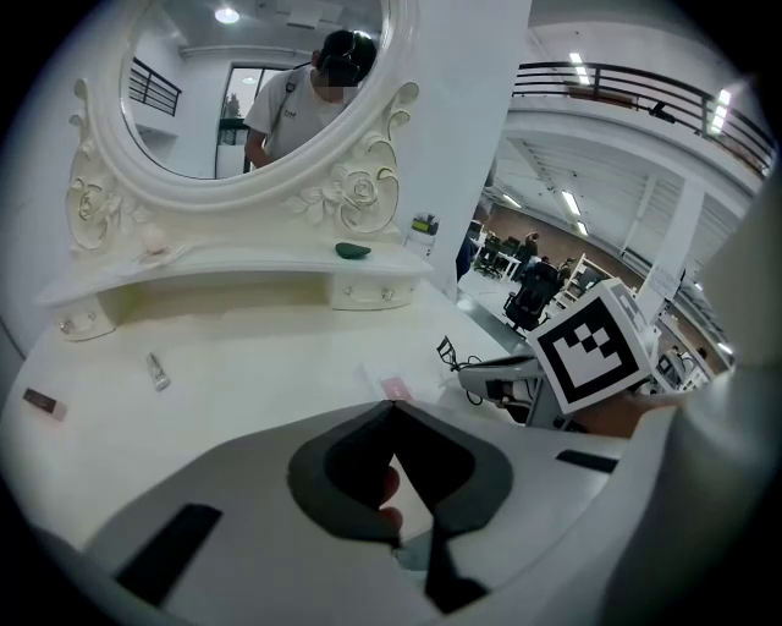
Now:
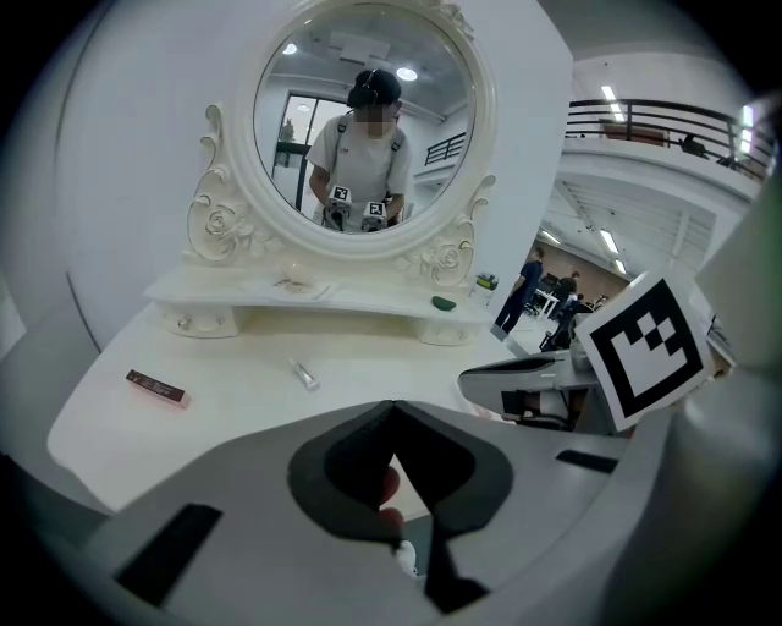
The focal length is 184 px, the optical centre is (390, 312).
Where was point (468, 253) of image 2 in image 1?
[392, 186]
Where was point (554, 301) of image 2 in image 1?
[516, 263]
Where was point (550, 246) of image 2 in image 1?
[511, 210]
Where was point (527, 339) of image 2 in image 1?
[491, 300]
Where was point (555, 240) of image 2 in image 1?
[516, 203]
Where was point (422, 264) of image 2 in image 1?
[324, 203]
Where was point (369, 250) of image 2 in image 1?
[246, 192]
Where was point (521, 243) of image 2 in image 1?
[469, 181]
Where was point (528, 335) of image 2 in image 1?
[492, 297]
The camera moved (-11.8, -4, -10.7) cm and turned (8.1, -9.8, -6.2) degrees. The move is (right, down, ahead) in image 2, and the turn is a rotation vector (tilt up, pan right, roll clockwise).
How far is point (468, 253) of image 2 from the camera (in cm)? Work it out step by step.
Match in image 1: (392, 186)
Lens distortion: too large to triangulate
Depth ≈ 44.2 cm
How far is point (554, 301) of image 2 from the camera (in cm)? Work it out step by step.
Match in image 1: (516, 263)
Lens distortion: too large to triangulate
Depth ≈ 353.2 cm
